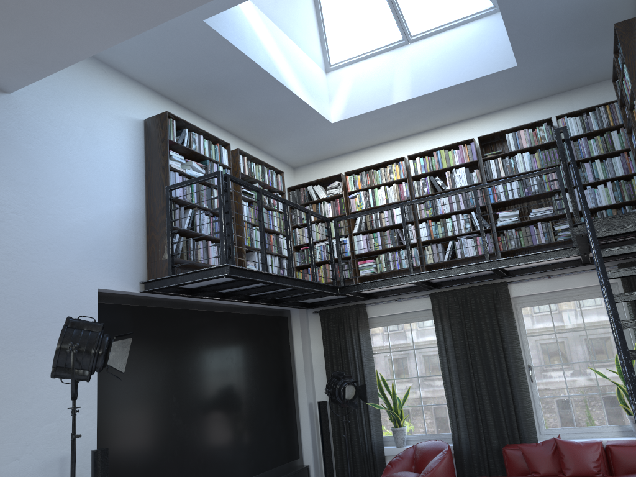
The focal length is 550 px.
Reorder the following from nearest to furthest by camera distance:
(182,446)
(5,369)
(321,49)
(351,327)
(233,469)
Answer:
1. (5,369)
2. (182,446)
3. (233,469)
4. (321,49)
5. (351,327)

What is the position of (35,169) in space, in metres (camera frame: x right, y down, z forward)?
(-2.15, -0.36, 4.19)

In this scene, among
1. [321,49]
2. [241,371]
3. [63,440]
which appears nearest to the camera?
[63,440]

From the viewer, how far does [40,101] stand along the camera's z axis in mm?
4366

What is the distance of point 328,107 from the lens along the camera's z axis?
270 inches

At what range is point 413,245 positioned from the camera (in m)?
6.96

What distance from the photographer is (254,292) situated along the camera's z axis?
18.8ft

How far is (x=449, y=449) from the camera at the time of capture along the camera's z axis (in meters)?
5.94

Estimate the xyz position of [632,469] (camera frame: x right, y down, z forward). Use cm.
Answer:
(301, 242, 526)

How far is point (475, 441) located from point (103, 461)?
413 cm

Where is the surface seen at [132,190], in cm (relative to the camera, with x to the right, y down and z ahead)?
(-171, -24, 507)

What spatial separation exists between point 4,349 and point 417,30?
208 inches

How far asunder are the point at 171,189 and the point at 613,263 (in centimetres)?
477

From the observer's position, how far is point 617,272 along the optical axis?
12.3ft

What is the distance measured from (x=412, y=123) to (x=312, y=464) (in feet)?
14.8

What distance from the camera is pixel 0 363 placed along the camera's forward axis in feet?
11.9

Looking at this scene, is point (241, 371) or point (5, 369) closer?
point (5, 369)

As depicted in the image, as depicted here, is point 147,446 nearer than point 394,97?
Yes

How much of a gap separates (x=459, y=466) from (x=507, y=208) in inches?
120

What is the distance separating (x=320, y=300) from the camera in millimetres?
7471

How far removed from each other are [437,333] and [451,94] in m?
2.86

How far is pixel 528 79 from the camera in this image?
6238 mm
